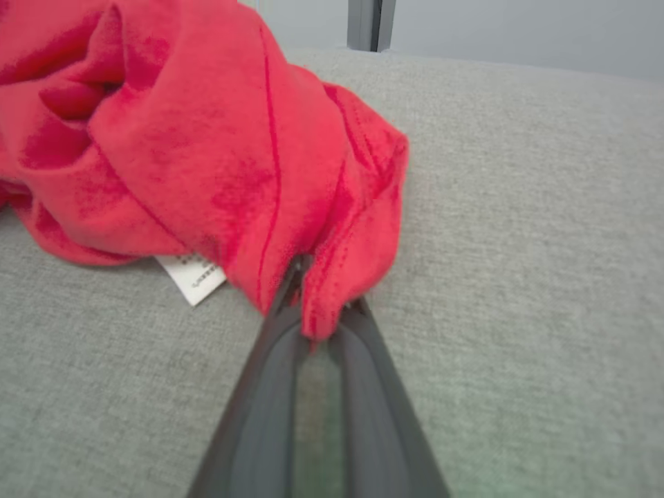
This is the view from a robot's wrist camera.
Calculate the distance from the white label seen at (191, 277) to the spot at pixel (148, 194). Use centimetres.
2.9 centimetres or so.
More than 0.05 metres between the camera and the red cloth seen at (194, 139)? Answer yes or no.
Yes
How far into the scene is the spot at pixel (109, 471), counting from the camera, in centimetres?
Around 7.9 centimetres.
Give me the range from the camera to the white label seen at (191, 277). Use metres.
0.108 metres, roughly.
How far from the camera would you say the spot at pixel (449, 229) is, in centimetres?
Around 12.4 centimetres.
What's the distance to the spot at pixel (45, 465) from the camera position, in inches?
I'd estimate 3.1 inches.
